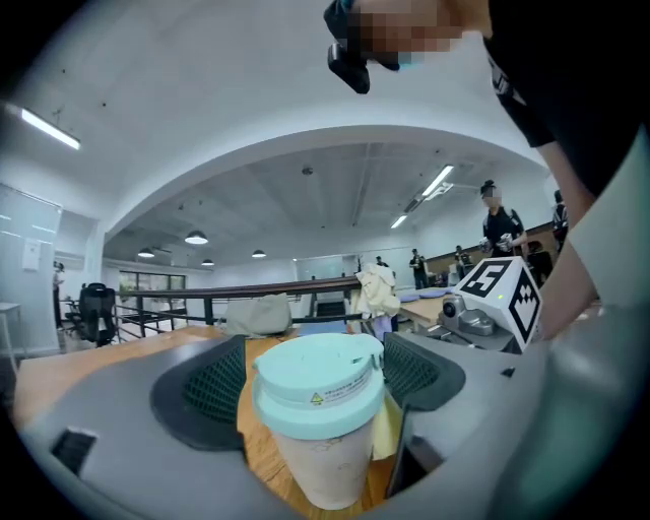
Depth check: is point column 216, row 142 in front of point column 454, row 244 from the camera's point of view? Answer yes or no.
yes
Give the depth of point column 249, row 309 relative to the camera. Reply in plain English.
The picture puts point column 249, row 309 at a depth of 0.65m.
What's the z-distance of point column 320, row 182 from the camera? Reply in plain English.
From the viewpoint of this photo, point column 320, row 182 is 3.42m away.
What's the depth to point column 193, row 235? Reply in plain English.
Looking through the camera, point column 193, row 235 is about 2.73m away.
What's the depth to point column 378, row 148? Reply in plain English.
Point column 378, row 148 is at a depth of 2.46m.
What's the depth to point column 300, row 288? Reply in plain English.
The range from the camera to point column 300, row 288 is 0.83m.
